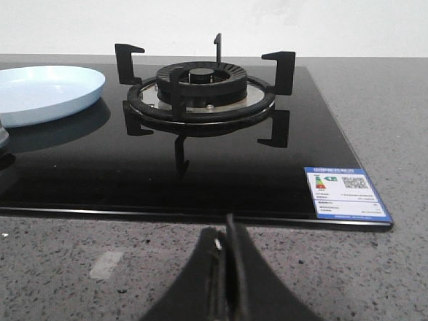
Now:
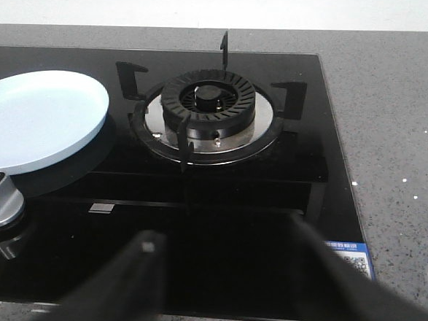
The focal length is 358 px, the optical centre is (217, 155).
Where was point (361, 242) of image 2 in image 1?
[358, 168]
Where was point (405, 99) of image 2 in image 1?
[391, 91]
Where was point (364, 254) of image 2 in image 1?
[362, 175]
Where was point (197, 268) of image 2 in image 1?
[186, 186]
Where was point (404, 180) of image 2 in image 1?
[397, 136]
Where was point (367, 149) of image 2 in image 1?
[358, 119]
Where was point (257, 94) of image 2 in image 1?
[248, 82]
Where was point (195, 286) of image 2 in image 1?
[183, 197]
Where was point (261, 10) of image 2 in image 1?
[252, 40]
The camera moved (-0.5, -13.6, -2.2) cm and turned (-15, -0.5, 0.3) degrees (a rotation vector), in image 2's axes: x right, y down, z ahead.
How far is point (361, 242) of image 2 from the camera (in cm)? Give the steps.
In image 1: (358, 168)
Lens distortion: small
With the camera's turn undone = (358, 168) rotated by (15, 0.5, -0.3) degrees = (365, 72)
Parallax in y = 72 - 242 = -170 px
Pixels from centre = 72 - 155 = -83 px
Depth = (focal length * move down - pixels from centre * move ahead) / parallax = (358 * (-13.6) - (-83) * (-2.2)) / (-170) = (-4868.8 - 182.6) / (-170) = -5051.4 / (-170) = 29.7 cm
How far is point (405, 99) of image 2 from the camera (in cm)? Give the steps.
In image 1: (391, 91)
Lens distortion: small
With the camera's turn undone = (391, 91) rotated by (15, 0.5, -0.3) degrees = (410, -15)
Parallax in y = -15 - 99 = -114 px
Pixels from centre = -15 - 155 = -170 px
Depth = (focal length * move down - pixels from centre * move ahead) / parallax = (358 * (-13.6) - (-170) * (-2.2)) / (-114) = (-4868.8 - 374) / (-114) = -5242.8 / (-114) = 46.0 cm
